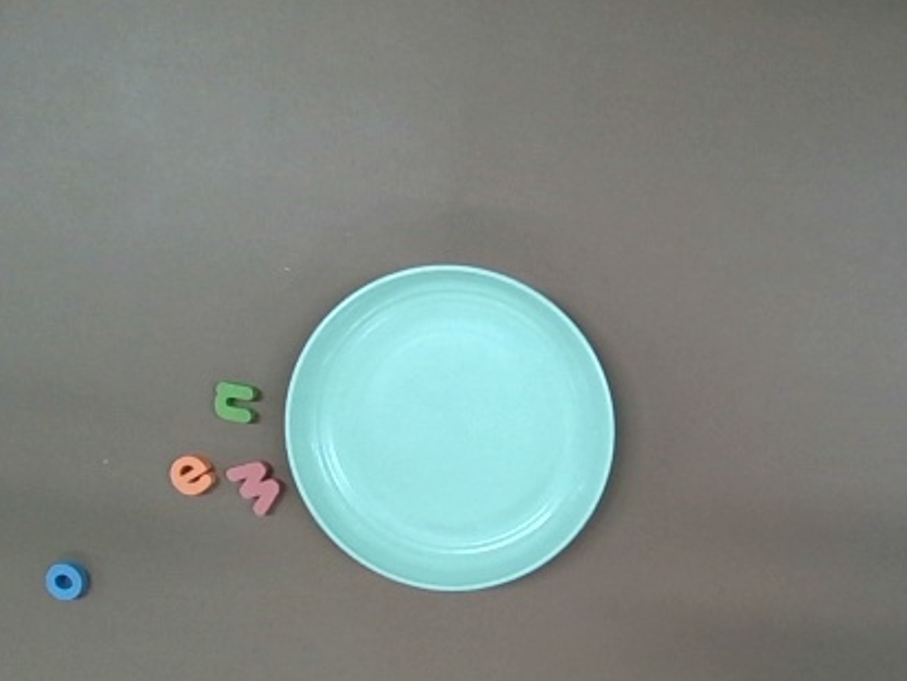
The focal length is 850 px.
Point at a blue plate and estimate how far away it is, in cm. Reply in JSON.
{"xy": [449, 409], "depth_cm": 52.8}
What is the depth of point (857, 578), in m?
0.541
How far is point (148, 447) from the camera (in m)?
0.549
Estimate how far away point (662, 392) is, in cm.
52.6
